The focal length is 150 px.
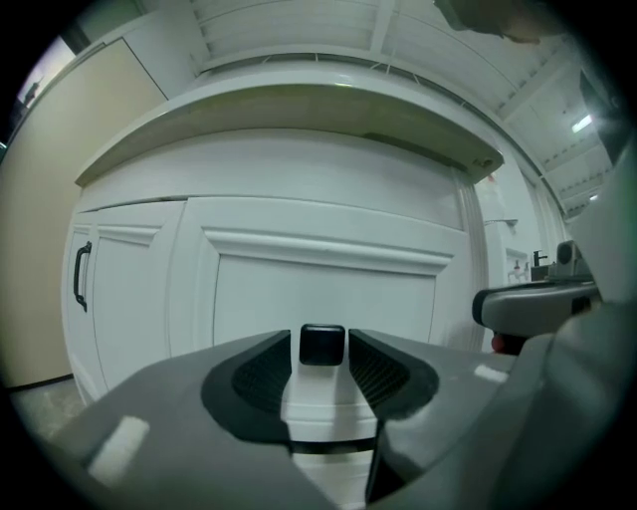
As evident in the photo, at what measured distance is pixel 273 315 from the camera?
111 mm

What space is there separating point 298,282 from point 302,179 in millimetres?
91

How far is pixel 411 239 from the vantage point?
11.9 cm

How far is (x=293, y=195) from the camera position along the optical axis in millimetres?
125

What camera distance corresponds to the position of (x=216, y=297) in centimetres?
11.0

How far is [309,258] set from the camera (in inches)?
4.52

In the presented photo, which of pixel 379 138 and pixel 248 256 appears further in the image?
pixel 379 138

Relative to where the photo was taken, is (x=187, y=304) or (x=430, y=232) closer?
(x=187, y=304)

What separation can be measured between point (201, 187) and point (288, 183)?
91 mm

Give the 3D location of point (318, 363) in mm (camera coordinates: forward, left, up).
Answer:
(89, 1, -73)

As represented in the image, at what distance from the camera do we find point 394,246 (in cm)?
11.7

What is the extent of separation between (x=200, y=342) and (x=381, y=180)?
0.225 m

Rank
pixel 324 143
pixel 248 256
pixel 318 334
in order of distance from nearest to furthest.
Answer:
pixel 318 334
pixel 248 256
pixel 324 143

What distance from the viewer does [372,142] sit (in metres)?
0.140

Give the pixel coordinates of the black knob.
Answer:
[321,345]

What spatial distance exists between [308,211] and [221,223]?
7.2 centimetres

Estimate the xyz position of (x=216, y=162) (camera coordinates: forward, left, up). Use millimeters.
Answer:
(126, 110, 98)

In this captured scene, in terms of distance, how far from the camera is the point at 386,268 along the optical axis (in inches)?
4.67
